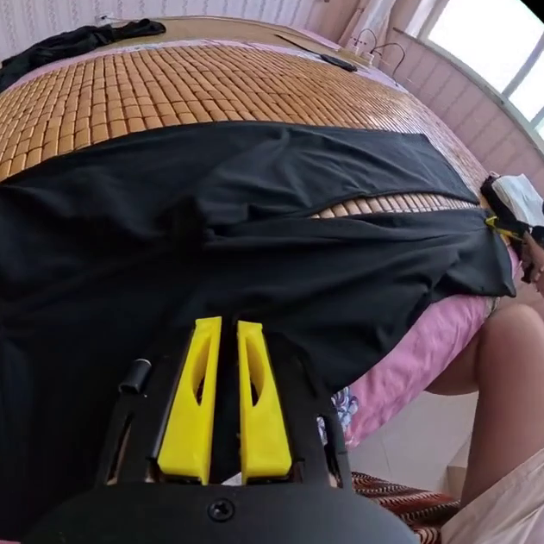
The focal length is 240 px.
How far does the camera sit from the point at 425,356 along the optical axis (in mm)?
246

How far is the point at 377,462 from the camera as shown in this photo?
26.50 inches

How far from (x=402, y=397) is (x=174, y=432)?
0.264 meters

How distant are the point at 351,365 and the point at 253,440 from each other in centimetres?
15.6

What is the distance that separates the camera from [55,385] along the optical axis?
11.2 centimetres

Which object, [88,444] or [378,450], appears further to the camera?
[378,450]

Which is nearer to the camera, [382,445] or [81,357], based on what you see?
[81,357]

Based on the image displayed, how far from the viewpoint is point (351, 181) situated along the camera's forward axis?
0.326 m

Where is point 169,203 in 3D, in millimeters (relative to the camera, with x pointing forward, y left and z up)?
(205, 90, 65)

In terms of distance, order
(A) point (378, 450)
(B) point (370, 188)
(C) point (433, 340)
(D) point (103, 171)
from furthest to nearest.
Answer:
(A) point (378, 450) > (B) point (370, 188) > (C) point (433, 340) > (D) point (103, 171)

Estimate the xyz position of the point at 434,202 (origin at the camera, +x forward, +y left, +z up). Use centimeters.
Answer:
(41.5, -31.6, 14.5)

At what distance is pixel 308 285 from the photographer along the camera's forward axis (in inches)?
8.34

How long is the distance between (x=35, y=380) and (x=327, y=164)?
403 millimetres

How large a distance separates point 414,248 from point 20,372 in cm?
43.7

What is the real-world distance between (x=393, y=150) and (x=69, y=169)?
1.813ft

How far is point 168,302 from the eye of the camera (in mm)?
167

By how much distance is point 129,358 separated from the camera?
0.461ft

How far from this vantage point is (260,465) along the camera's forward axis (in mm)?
53

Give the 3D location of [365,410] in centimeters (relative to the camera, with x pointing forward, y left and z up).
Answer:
(19.7, -9.3, -12.4)

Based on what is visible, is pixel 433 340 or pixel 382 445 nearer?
pixel 433 340

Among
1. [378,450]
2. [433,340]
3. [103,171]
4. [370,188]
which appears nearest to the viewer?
[103,171]

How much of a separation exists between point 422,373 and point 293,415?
25.2cm

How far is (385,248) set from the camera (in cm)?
27.7
